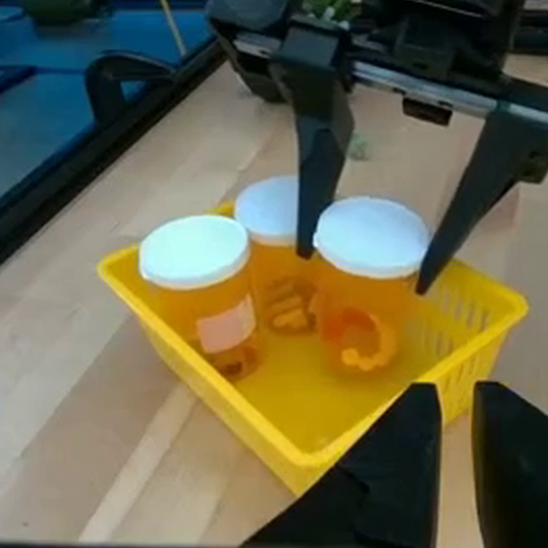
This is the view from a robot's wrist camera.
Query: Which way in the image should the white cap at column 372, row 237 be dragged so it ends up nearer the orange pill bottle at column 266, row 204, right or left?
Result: Left
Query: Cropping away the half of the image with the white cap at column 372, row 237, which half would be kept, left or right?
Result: Left
